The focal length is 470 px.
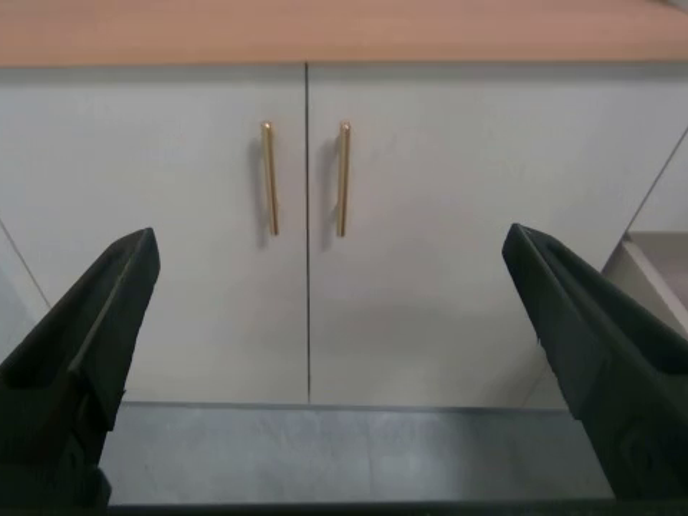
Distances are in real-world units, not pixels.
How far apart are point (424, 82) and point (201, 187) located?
0.913ft

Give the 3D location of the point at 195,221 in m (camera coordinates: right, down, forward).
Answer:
(-0.192, -0.047, 0.587)

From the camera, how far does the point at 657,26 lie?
51.6cm

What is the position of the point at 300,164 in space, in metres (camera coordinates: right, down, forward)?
(-0.052, -0.108, 0.540)

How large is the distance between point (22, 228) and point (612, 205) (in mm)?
757

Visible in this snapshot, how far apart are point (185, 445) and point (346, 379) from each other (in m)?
0.396

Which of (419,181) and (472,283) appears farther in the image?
(472,283)

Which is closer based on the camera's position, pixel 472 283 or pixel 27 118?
pixel 27 118

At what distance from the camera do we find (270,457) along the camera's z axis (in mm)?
958

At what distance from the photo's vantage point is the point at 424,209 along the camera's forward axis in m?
0.597

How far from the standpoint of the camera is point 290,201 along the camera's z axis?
22.70 inches

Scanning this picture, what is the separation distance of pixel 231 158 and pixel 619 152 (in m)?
0.439

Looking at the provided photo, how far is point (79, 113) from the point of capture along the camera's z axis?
477 millimetres

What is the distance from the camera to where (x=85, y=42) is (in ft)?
1.426

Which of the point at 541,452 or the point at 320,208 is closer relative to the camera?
the point at 320,208

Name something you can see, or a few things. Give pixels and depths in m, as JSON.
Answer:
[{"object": "cabinet doors", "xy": [445, 245], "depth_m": 0.642}]

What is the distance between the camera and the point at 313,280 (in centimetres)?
67.5

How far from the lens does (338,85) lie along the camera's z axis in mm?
476
